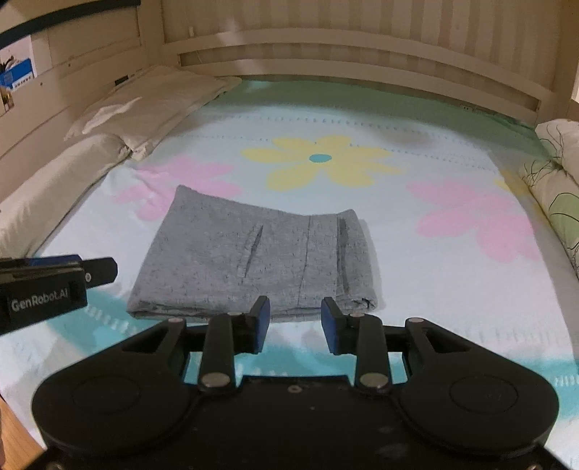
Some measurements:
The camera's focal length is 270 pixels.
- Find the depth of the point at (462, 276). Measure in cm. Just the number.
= 38.0
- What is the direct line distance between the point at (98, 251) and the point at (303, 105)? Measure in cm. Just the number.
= 78.8
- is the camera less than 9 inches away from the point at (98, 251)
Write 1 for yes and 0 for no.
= 0
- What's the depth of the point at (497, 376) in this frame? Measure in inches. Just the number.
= 1.9
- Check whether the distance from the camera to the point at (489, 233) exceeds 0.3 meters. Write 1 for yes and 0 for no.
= 1
